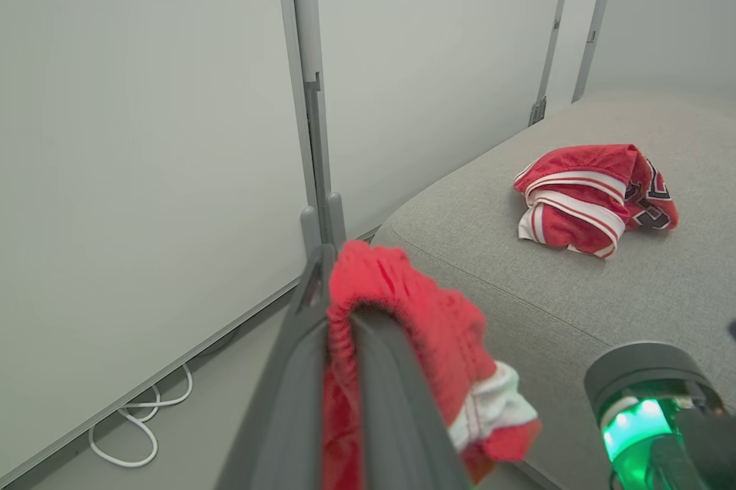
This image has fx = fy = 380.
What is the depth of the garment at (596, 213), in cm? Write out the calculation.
Physical size: about 12.4 cm
Edges: (590, 145), (601, 256)
Apparent size = sqrt((601 - 590)^2 + (256 - 145)^2) = 112 px
Depth = focal length * physical size / apparent size = 380 * 12.4 / 112 = 42.1 cm
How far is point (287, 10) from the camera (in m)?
0.60
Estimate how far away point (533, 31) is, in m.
1.19
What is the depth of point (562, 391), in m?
0.39
